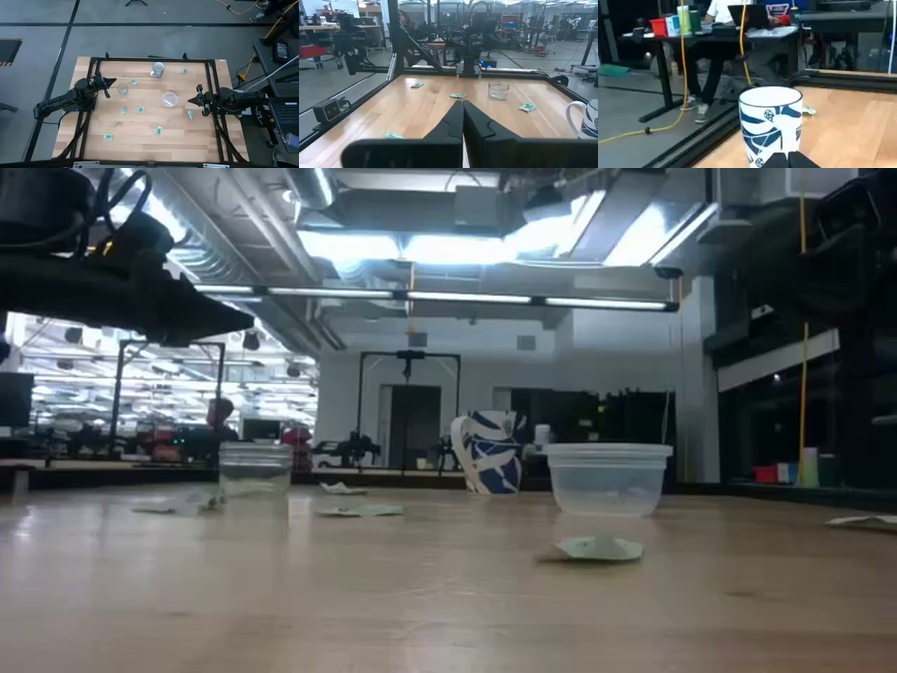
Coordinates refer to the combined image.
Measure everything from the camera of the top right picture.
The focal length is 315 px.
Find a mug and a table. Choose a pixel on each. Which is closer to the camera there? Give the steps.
Mug: pixel (770, 124), depth ≈ 38.9 cm
Table: pixel (856, 144), depth ≈ 50.5 cm
Comparison: 38.9 < 50.5
Closer to the camera: mug
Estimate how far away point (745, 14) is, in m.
2.29
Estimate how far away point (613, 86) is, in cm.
435.5
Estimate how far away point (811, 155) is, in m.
0.48
